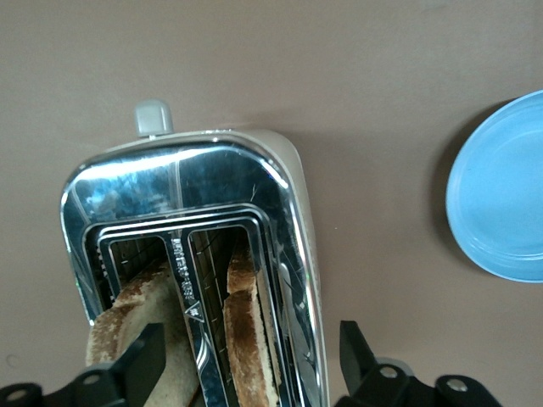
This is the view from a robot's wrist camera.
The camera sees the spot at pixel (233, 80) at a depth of 34.9 centimeters.
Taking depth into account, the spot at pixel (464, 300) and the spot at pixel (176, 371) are 33.5 centimeters apart.
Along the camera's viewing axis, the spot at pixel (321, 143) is 35.6 centimeters out.
